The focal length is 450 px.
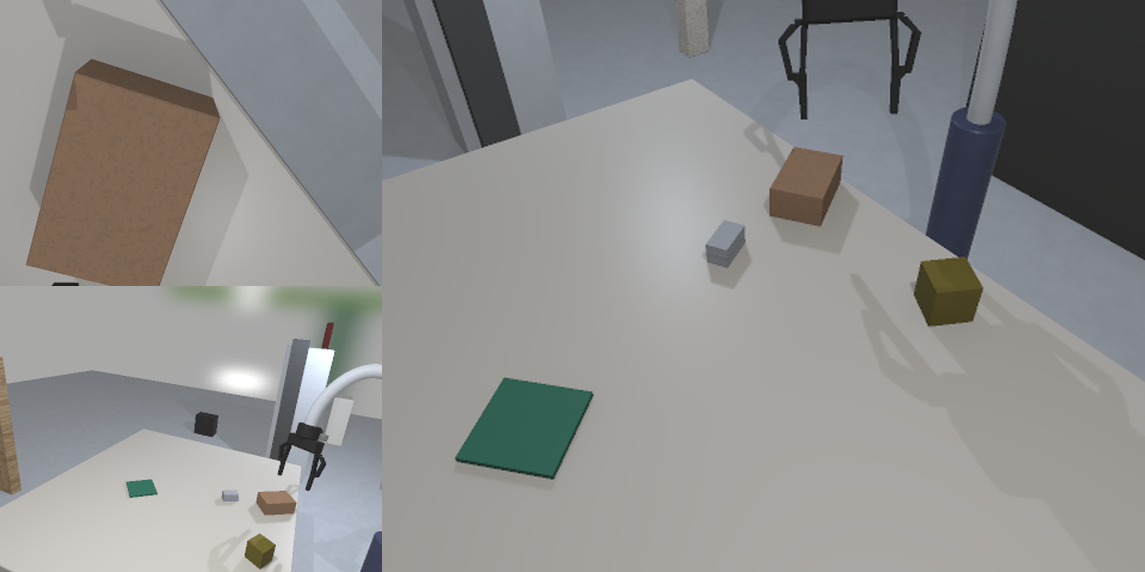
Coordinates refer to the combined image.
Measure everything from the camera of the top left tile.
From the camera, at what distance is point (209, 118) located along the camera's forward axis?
23.0cm

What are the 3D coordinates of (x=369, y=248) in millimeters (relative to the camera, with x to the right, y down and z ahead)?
(407, 243, 1021)

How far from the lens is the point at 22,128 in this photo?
10.97 inches

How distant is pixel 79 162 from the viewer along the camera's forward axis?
23.6 cm

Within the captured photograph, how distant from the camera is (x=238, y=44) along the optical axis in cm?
86.3

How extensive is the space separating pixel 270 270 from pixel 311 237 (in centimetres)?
3.8

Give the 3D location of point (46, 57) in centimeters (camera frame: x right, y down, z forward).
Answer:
(-8.5, -5.1, 26.5)

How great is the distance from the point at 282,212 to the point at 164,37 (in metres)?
0.14

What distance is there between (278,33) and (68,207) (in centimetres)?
70.2

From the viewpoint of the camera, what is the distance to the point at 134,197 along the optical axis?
24.3 centimetres

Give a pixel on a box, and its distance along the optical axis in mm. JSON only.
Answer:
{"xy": [121, 178], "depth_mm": 239}

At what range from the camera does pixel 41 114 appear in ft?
0.91

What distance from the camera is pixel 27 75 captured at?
26.8 centimetres

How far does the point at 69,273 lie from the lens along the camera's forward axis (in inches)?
10.12
